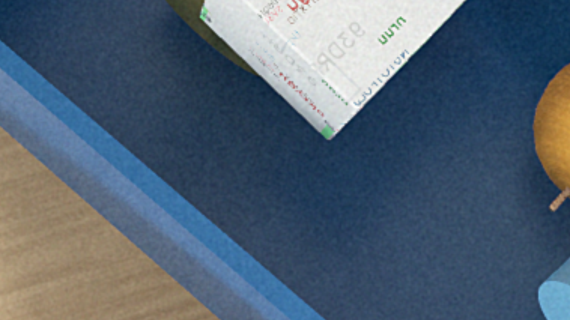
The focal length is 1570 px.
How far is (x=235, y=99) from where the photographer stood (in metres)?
0.606

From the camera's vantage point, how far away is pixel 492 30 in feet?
1.999

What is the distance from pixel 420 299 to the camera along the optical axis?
1.888 ft

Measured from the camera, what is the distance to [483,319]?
1.875 ft

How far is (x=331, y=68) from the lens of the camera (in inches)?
18.85

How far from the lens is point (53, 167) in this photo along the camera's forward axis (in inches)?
23.20

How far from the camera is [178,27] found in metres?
0.618

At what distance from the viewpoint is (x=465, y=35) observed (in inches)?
23.99
